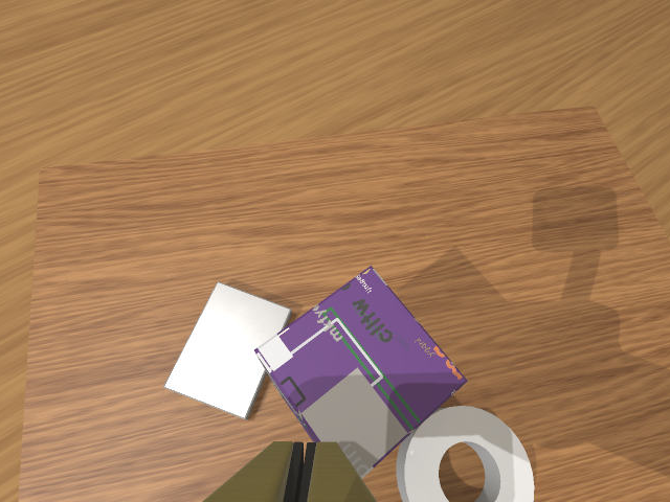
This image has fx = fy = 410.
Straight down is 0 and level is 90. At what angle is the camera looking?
24°.

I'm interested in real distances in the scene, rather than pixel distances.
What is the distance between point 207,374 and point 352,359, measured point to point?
0.122 m.

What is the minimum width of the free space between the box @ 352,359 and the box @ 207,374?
0.006 m.

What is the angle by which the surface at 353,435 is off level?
0°.

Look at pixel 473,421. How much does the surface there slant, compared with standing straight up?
90°.

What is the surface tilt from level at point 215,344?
0°.

